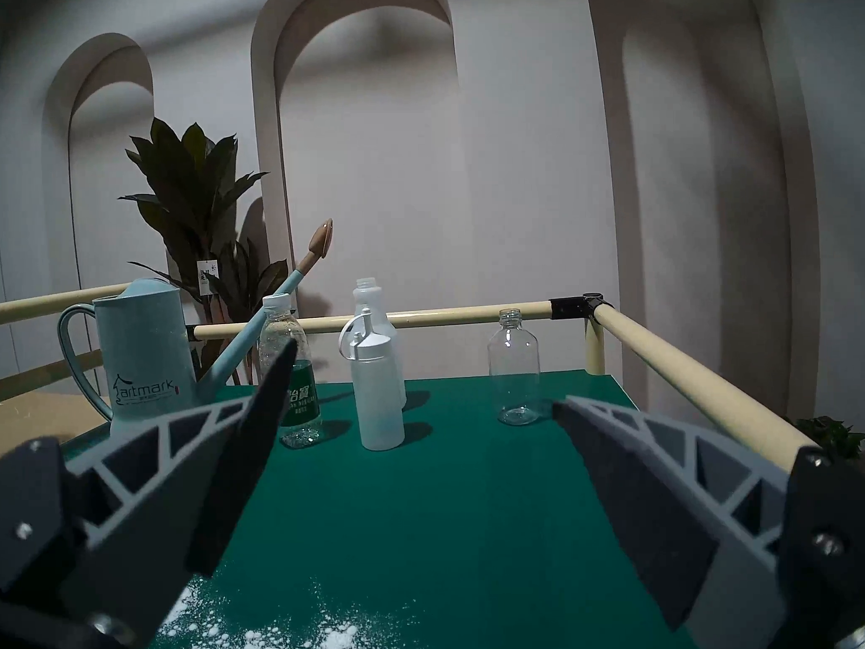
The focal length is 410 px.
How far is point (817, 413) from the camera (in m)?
1.314
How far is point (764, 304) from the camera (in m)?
1.505
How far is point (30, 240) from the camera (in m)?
1.752
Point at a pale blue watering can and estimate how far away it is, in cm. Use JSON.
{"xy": [153, 381], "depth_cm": 48.1}
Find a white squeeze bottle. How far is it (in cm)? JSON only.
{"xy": [369, 352], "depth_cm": 44.8}
